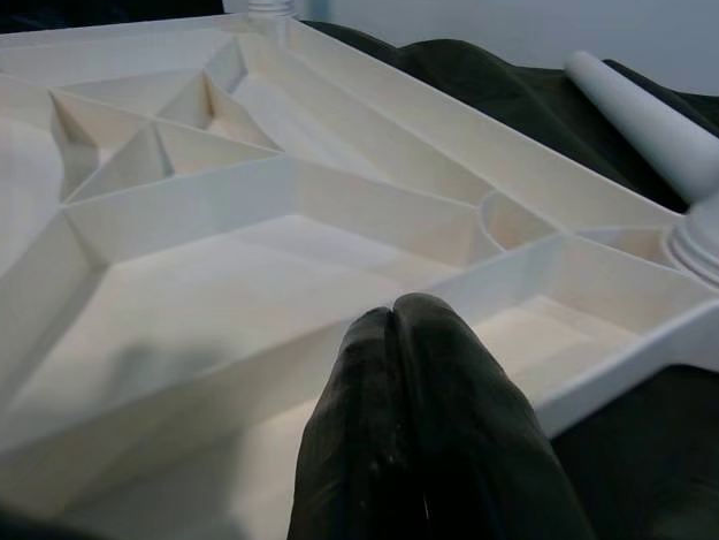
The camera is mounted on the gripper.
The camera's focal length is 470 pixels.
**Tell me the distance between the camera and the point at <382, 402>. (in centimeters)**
6.4

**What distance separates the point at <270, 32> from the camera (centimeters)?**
38.3

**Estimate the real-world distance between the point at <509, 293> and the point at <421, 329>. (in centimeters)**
9.6

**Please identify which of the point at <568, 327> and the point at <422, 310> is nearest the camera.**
point at <422, 310>

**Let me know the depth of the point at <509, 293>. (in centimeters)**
16.2

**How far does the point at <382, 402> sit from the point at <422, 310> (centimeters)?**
2.5

